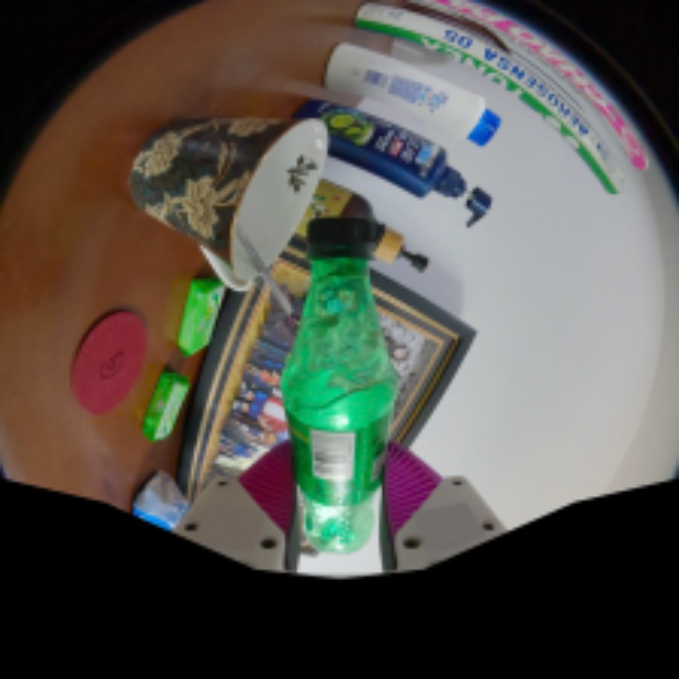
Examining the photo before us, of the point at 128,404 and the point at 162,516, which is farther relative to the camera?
the point at 162,516

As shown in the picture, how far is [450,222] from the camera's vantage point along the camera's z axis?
1.320 ft

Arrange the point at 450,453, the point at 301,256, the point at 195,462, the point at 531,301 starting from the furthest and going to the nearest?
the point at 450,453 → the point at 531,301 → the point at 195,462 → the point at 301,256

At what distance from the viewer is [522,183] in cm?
38.1

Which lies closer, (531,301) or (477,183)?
(477,183)

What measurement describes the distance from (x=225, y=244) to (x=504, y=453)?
0.68m

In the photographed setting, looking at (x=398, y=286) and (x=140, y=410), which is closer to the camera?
(x=140, y=410)

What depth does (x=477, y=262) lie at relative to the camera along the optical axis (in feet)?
1.37

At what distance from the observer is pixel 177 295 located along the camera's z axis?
215 millimetres

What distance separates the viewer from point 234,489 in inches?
3.63

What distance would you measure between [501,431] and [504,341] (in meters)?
0.21

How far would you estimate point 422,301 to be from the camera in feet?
1.16

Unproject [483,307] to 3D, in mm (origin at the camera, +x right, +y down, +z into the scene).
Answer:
(262, -56, 433)

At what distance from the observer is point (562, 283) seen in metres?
0.42

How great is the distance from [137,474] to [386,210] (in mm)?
539

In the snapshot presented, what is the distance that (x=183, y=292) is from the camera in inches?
8.81

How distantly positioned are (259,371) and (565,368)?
671 mm

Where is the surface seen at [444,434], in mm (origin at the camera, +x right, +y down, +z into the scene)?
(210, 195, 482)

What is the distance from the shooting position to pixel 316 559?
0.57 m

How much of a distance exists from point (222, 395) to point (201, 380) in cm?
4.1

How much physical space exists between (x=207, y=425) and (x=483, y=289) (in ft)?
1.72

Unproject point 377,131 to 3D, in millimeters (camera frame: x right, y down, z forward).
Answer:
(39, -217, 213)

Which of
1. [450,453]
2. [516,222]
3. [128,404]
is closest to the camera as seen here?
[128,404]
